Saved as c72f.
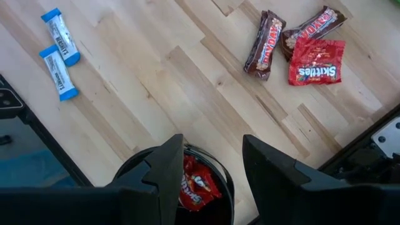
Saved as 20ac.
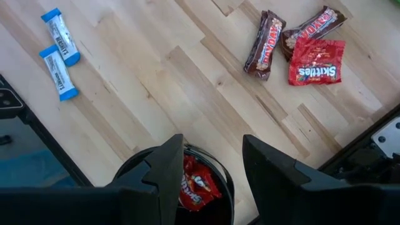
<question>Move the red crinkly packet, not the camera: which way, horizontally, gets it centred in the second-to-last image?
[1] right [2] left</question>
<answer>2</answer>
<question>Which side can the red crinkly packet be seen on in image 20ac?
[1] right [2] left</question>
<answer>1</answer>
